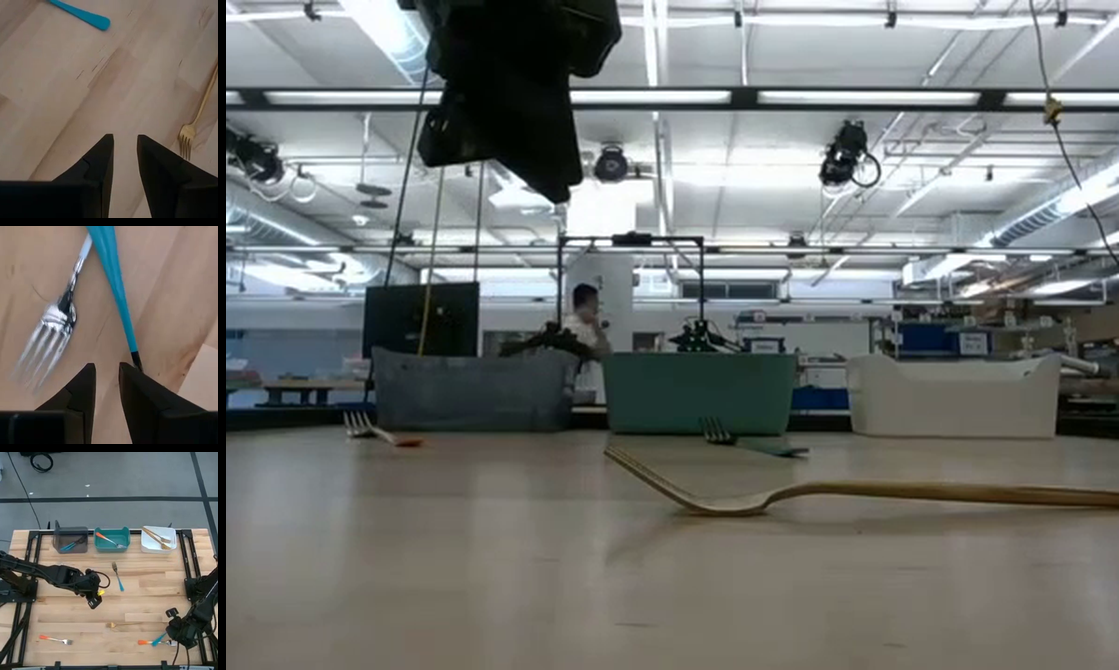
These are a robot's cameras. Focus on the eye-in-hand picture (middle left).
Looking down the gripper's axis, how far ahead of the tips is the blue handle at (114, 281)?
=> 2.6 centimetres along the approach axis.
